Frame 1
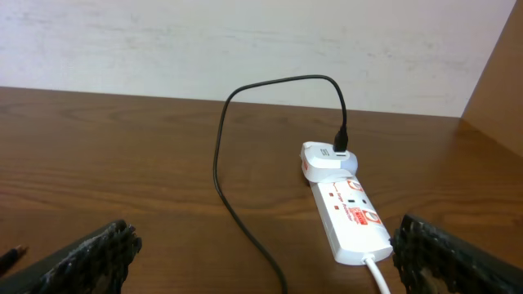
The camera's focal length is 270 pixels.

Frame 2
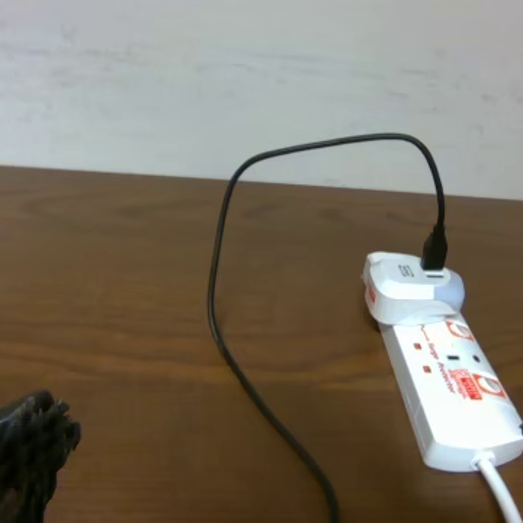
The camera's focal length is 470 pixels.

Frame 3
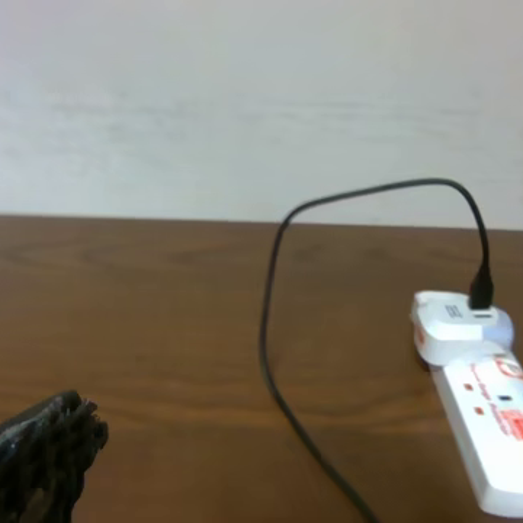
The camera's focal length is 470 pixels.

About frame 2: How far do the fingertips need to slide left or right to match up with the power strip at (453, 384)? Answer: The off-center distance of the power strip at (453, 384) from the gripper centerline is 10.3 cm right.
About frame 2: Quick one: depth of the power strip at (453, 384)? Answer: The camera sees the power strip at (453, 384) at a depth of 29.6 cm.
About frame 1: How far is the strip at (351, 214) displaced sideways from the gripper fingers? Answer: For the fingers to line up with the strip at (351, 214), the hand should shift 10.3 cm right.
